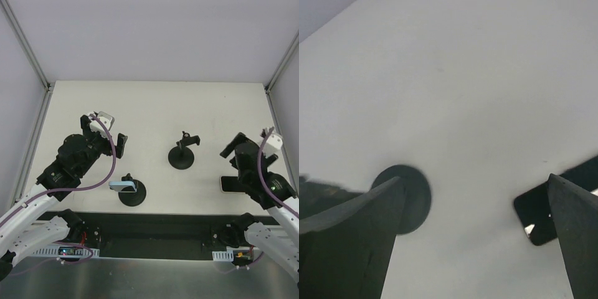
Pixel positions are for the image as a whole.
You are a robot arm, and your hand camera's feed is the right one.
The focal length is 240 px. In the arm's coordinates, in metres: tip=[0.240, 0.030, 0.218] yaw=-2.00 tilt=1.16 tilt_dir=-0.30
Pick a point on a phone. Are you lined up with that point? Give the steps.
Phone: pixel (592, 175)
Spot straight below the gripper: (520, 201)
Gap right in the picture ≈ 0.097 m
Gap up in the picture ≈ 0.031 m
Picture right, in the arm's axes = (cos(yaw), sin(yaw)) = (cos(-2.00), sin(-2.00)) = (-0.416, -0.909)
Picture up, in the arm's axes = (-sin(yaw), cos(yaw)) = (0.909, -0.416)
Move = gap right × picture right + gap up × picture up = 0.097 × (-0.416, -0.909) + 0.031 × (0.909, -0.416) = (-0.012, -0.101) m
Goal = tip + move = (0.240, 0.030) + (-0.012, -0.101) = (0.228, -0.071) m
Length of the move = √((-0.012)² + (-0.101)²) = 0.102 m
Lined up (within 0.02 m)? 0.102 ≥ 0.02, so no
